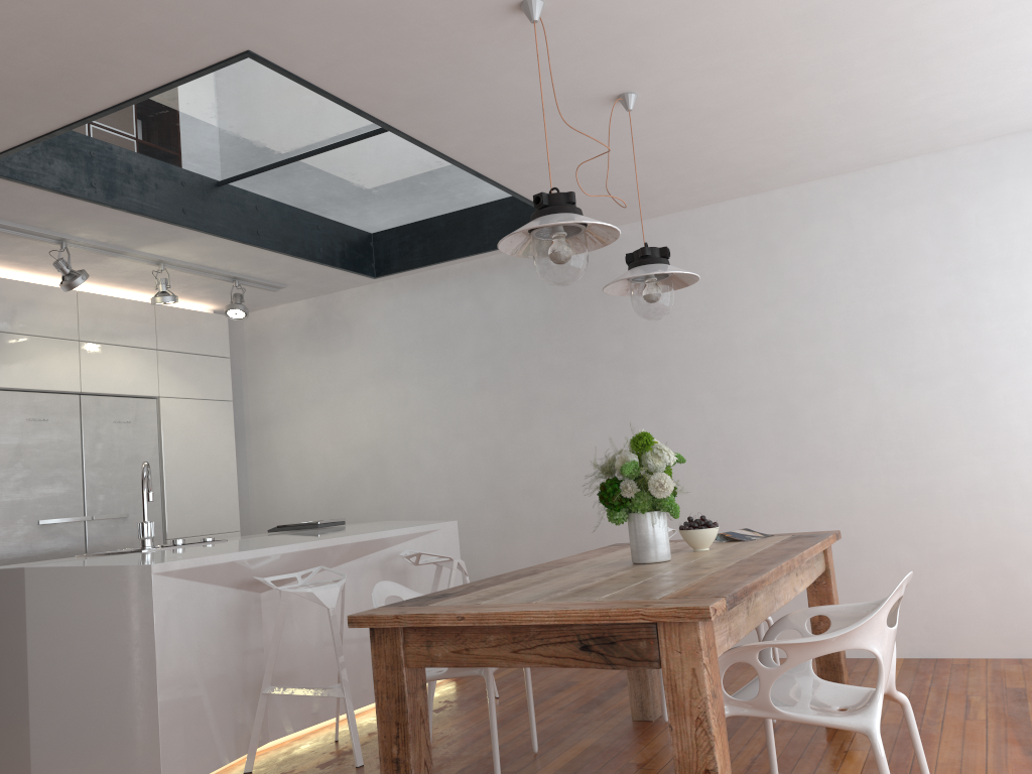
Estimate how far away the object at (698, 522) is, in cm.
325.7
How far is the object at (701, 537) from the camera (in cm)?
325.1
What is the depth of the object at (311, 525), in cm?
502.3
